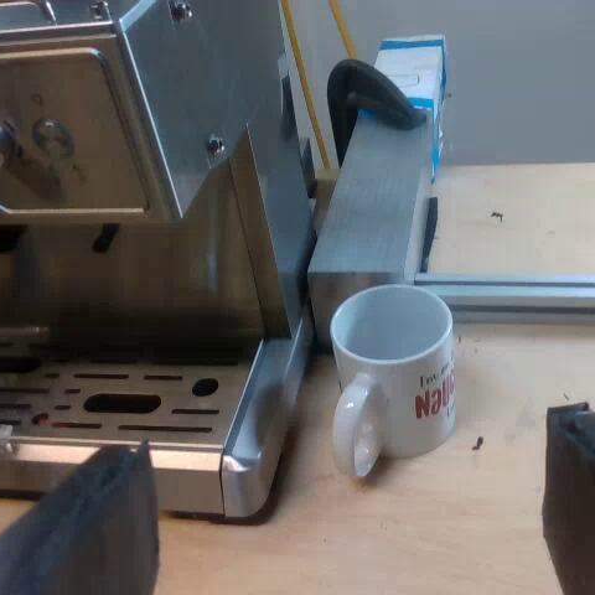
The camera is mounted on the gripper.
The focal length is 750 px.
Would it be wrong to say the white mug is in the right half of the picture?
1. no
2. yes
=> 1
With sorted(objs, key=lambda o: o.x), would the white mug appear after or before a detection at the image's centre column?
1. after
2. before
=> 1
